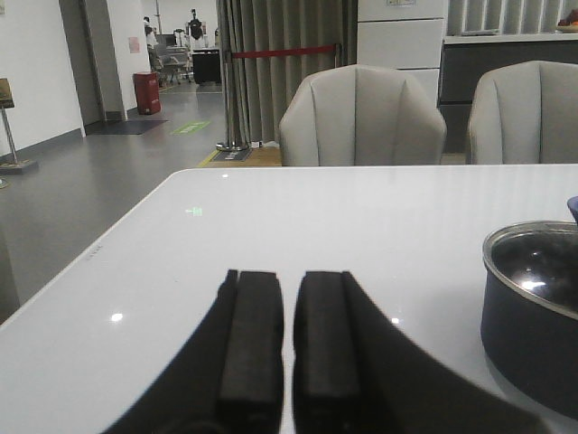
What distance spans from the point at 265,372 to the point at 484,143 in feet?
4.188

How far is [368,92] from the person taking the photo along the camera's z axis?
1.351 metres

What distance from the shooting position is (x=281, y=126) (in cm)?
128.5

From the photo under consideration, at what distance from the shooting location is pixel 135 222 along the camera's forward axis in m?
0.660

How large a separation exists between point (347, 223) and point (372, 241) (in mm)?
66

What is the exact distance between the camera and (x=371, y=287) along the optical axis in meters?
0.488

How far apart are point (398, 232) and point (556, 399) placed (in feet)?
1.059

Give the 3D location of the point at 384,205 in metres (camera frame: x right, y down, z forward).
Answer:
(0.153, 0.014, 0.715)

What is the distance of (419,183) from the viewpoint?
0.811m

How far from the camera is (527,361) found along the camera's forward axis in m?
0.322

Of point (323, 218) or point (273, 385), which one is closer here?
point (273, 385)

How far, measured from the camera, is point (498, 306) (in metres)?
0.338

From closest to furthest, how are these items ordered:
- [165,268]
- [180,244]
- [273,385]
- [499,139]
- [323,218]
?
[273,385], [165,268], [180,244], [323,218], [499,139]

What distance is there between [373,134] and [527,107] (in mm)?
438

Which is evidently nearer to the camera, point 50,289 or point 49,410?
point 49,410

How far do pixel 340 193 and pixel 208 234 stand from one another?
259mm

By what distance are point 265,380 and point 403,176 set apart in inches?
31.58

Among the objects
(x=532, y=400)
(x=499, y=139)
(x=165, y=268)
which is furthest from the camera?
(x=499, y=139)

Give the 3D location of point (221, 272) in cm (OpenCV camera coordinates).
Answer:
(-8.1, 9.0, 53.0)

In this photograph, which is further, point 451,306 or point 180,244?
point 180,244

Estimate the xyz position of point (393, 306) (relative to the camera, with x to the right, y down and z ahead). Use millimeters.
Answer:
(105, 112, 453)

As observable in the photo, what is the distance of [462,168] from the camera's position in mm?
879

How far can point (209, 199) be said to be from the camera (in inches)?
29.91
